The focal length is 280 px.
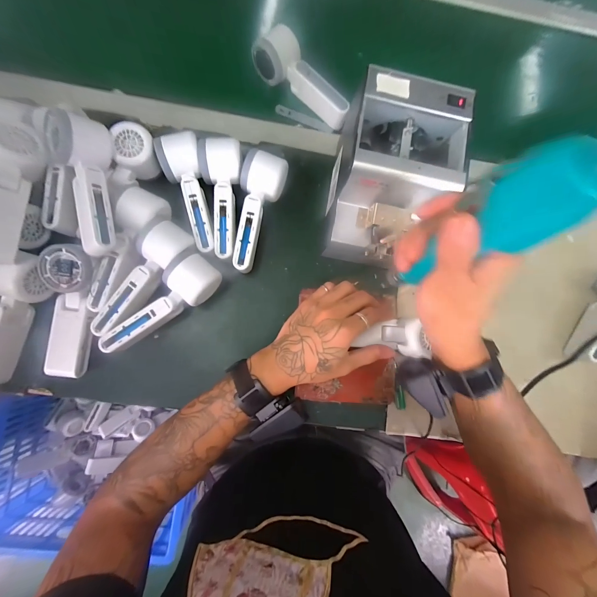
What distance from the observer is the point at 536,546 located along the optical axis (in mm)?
249

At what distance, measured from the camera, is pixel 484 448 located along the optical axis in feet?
0.952

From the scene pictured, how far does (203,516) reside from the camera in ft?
1.287

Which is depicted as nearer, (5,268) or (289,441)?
(5,268)

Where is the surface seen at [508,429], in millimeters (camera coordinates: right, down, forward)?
(198, 123, 261)

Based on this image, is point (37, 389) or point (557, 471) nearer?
point (557, 471)

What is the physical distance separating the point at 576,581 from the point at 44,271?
1.933 feet

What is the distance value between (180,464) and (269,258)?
28.1 cm

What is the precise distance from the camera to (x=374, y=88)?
28.9 centimetres

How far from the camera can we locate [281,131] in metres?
0.451

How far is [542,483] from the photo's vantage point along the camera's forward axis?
265 mm

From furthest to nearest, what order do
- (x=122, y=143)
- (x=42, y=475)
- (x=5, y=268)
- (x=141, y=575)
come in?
(x=42, y=475) > (x=122, y=143) > (x=5, y=268) > (x=141, y=575)

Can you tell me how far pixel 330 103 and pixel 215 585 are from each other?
578mm

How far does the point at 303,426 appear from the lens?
518mm

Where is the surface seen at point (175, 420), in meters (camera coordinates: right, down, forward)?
(-0.142, 0.141, 0.321)

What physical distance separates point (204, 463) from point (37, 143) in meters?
0.430

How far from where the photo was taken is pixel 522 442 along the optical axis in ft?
0.859

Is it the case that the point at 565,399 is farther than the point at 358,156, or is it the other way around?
the point at 565,399

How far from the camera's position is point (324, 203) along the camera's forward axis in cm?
43.4

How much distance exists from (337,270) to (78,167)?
0.349 m

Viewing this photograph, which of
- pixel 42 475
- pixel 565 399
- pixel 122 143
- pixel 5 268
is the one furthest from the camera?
pixel 42 475

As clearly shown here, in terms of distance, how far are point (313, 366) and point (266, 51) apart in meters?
0.439

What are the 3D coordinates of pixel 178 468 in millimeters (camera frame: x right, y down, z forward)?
(-129, 183, 298)
